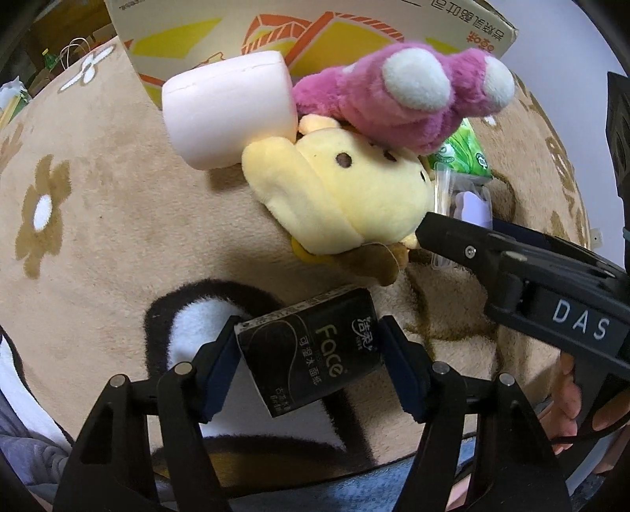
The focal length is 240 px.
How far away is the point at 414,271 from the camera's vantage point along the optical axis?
134 mm

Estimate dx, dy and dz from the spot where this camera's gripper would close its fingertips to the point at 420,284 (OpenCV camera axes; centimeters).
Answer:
(6.5, -1.8, 0.3)

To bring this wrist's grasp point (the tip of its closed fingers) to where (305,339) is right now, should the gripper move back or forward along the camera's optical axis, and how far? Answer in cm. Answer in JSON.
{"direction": "back", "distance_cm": 3.5}

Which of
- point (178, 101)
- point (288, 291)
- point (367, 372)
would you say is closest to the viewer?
point (178, 101)

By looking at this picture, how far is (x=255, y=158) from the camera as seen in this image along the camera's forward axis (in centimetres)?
8.7

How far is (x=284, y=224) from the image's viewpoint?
0.318 ft

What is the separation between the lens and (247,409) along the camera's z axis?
0.114 m

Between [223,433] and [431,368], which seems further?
[223,433]

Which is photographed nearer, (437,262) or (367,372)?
(367,372)

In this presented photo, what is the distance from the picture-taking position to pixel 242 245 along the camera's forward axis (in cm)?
12.5

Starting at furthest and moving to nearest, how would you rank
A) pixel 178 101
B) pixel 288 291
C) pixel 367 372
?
pixel 288 291 → pixel 367 372 → pixel 178 101

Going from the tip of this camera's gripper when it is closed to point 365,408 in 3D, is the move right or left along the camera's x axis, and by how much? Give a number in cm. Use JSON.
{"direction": "right", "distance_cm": 3.2}

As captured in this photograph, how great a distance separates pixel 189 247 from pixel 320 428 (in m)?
0.129

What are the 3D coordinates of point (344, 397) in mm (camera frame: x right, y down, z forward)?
(19, 80, 122)

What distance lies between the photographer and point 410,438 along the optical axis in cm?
12.3

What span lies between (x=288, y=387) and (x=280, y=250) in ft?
0.225

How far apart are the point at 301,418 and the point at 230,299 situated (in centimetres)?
7.9

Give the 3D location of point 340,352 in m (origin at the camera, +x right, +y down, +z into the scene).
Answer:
(0.012, 0.041, 0.099)

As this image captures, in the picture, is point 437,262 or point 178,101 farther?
point 437,262

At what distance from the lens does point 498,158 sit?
160mm

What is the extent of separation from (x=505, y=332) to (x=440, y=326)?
0.073 meters

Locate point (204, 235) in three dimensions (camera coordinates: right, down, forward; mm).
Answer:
(-58, -12, 123)

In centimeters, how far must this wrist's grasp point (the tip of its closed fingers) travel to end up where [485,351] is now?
13.2

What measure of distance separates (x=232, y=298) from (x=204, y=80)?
0.336 ft

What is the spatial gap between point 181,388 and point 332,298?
7.1cm

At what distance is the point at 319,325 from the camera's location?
3.85 inches

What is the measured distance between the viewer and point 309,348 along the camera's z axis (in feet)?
0.313
